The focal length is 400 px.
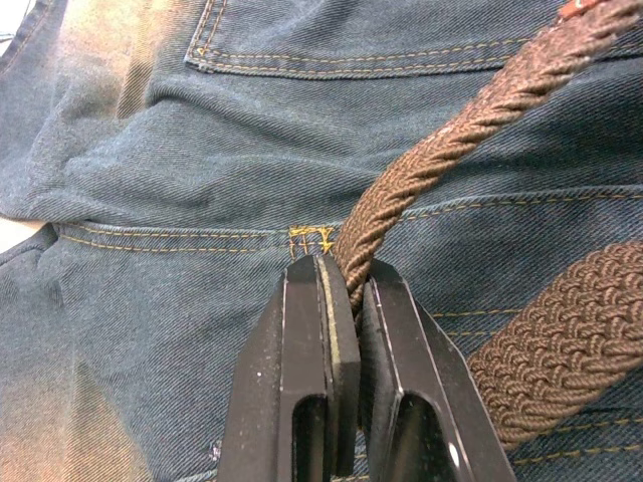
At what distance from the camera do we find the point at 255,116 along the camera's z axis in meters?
0.164

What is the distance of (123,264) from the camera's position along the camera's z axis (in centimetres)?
16.9

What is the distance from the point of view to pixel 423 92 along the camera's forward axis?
0.155 m

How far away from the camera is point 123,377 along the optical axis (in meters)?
0.156

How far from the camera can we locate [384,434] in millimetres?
63

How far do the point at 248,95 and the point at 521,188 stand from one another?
11.6cm

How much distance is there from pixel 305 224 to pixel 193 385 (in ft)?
0.230

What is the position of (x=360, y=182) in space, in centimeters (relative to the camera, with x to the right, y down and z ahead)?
(1.4, -2.0, 14.1)

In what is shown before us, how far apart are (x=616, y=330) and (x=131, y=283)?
16.2 cm

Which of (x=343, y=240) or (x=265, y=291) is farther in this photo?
(x=265, y=291)

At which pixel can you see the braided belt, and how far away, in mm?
[452, 151], 73 mm

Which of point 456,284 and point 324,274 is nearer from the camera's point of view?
point 324,274

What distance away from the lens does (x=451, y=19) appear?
0.157 meters

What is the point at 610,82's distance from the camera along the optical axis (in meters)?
0.117

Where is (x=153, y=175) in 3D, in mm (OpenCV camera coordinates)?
(-70, -27, 168)

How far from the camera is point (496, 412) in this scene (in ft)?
0.244

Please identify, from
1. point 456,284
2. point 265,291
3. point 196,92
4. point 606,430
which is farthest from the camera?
point 196,92

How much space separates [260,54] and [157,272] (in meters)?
0.106
